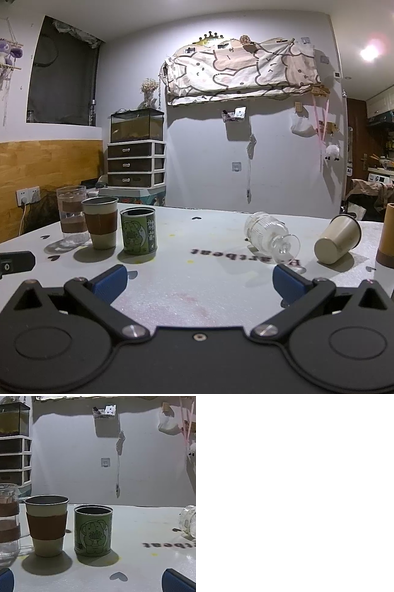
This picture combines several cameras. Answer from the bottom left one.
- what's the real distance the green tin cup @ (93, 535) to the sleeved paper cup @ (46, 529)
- About 0.085 meters.
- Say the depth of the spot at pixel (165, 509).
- About 0.758 meters.
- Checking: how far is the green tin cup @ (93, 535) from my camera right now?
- About 0.396 meters.
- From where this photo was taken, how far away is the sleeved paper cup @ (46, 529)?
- About 0.372 meters.
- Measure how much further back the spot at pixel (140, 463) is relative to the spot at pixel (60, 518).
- About 0.991 meters.
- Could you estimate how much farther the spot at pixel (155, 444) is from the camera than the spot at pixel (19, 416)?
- About 0.194 meters.
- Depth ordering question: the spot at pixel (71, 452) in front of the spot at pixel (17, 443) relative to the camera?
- No.
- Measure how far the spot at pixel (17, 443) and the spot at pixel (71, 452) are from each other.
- About 0.351 meters.
